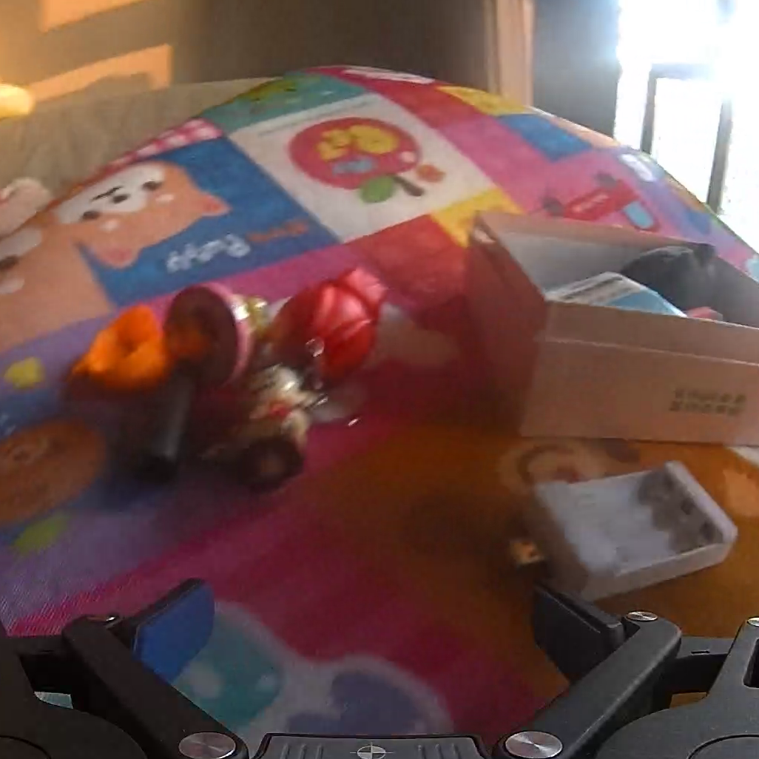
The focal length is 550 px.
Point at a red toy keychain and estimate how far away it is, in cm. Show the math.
Position in the image: (324, 331)
Edge pixels: (293, 296), (373, 346)
Apparent size = √((373 - 293)² + (346 - 296)²) = 94 px
Actual size ≈ 4.7 cm
Distance from the camera = focal length · actual size / apparent size = 550 · 4.7 / 94 = 27.5 cm
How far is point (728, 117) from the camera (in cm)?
205.0
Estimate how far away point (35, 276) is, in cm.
31.5
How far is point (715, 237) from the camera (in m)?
0.55
